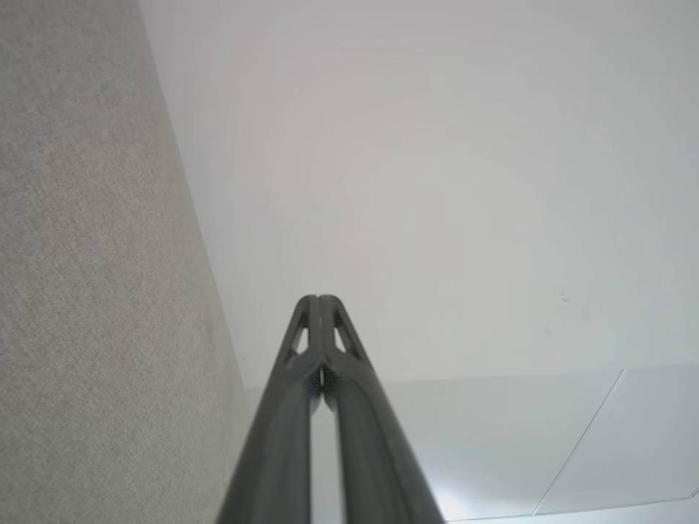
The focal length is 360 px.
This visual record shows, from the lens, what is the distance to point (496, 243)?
62.4 centimetres

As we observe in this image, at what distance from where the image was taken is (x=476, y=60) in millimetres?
465

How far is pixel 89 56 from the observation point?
20.8cm

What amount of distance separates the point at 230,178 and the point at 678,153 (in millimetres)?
666

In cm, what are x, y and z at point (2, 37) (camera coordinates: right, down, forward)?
(-16.3, -10.6, 14.5)

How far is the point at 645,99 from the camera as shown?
0.488 meters

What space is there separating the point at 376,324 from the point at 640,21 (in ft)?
1.958

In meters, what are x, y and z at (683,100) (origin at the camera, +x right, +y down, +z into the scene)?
(0.451, -0.218, 0.488)

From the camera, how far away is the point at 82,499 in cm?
18.5

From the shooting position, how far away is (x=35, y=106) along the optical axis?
0.540ft

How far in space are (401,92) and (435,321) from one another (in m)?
0.435

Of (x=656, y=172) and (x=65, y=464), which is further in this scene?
(x=656, y=172)

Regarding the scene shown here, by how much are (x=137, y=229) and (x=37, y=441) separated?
0.148 metres

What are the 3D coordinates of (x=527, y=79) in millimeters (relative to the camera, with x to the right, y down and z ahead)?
(234, -240, 476)

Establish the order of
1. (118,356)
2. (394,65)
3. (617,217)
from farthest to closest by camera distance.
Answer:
(617,217)
(394,65)
(118,356)

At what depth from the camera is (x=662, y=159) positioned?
53.9 cm

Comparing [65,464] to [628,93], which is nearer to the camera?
[65,464]

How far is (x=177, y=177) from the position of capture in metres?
0.345

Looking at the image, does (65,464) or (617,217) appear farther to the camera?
(617,217)

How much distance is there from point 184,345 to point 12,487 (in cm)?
17.8

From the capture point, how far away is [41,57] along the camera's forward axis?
0.170 metres

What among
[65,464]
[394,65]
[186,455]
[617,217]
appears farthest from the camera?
[617,217]

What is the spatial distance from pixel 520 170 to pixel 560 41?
0.566 feet
